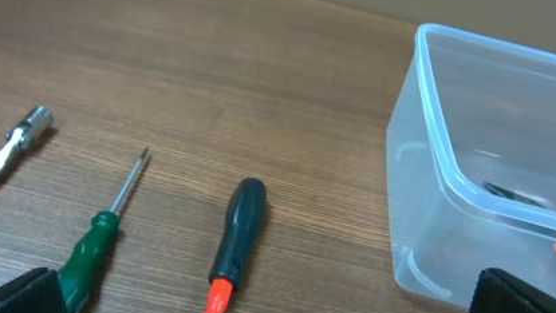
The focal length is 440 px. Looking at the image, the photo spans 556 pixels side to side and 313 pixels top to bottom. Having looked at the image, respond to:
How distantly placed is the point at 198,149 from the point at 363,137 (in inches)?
5.51

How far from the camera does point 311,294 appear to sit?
0.251 metres

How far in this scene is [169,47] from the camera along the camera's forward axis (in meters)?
0.413

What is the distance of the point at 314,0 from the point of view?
1.846 ft

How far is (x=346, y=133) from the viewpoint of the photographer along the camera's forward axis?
36.9cm

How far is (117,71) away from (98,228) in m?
0.174

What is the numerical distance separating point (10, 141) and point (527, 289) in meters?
0.295

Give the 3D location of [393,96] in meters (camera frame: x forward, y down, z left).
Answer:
(0.425, -0.059, -0.112)

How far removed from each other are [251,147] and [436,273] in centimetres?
15.6

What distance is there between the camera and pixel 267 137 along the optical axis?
13.56 inches

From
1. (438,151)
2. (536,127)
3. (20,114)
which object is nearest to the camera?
(438,151)

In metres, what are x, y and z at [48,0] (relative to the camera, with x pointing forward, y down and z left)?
(0.435, -0.161, 0.237)

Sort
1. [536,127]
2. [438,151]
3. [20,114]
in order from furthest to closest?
[536,127] → [20,114] → [438,151]

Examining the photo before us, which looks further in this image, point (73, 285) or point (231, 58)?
point (231, 58)

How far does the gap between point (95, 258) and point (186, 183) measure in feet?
0.263

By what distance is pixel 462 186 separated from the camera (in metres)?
0.198

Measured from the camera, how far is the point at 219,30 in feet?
1.497

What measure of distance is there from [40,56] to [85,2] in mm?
115

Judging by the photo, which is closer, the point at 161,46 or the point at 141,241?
the point at 141,241

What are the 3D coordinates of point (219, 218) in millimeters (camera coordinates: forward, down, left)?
(277, 39, 37)

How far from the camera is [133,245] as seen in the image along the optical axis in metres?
0.251

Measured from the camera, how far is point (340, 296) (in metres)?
0.254

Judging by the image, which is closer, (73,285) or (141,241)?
(73,285)
